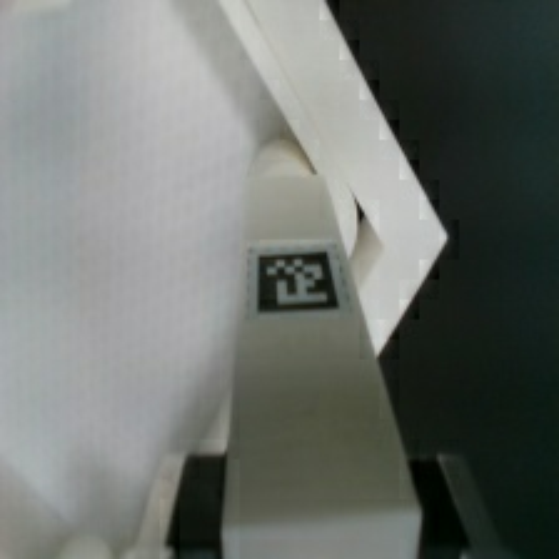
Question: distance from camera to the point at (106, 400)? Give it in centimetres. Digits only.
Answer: 20.3

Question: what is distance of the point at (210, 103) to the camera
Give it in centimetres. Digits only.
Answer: 17.6

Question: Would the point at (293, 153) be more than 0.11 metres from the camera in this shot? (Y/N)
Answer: Y

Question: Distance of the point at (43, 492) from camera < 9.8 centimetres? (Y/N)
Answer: N

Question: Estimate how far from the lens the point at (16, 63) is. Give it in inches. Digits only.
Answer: 6.6

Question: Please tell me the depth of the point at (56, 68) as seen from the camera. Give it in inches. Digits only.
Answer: 6.7

